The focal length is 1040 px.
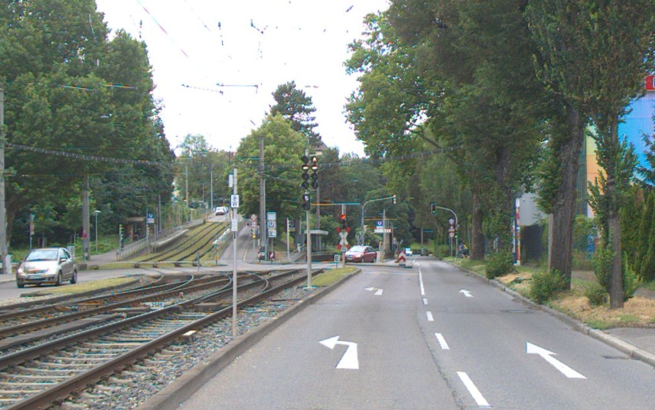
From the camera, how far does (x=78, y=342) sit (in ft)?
54.5

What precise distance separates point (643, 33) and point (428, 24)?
78.5 feet

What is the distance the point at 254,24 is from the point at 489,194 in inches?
1046

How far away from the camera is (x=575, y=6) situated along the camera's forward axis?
2242 centimetres

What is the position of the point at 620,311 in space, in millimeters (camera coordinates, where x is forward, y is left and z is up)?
(21016, -6015, -2084)

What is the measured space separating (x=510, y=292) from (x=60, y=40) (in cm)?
4918

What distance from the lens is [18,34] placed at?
7521 cm

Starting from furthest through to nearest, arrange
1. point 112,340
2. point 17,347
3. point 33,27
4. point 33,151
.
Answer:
1. point 33,27
2. point 33,151
3. point 112,340
4. point 17,347

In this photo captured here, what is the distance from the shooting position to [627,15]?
2099 centimetres

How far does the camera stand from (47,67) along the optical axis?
7606cm

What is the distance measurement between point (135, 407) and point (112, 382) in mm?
2676

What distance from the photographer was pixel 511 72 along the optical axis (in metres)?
28.7

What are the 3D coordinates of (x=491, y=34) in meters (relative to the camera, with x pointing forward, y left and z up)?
(29.01, -4.59, 4.54)

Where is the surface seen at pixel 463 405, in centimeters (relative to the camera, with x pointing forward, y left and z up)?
(1057, -140, -196)

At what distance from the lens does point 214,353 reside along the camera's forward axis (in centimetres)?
1466

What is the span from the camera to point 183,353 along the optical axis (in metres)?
15.4

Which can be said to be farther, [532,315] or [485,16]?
[485,16]

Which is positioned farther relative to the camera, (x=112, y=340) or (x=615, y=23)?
(x=615, y=23)

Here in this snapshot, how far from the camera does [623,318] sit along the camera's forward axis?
20204 millimetres

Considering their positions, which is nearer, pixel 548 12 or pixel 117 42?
pixel 548 12

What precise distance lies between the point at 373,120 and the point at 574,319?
46.5m

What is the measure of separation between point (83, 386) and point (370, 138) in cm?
5655

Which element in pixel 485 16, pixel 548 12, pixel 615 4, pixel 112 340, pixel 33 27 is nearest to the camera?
pixel 112 340
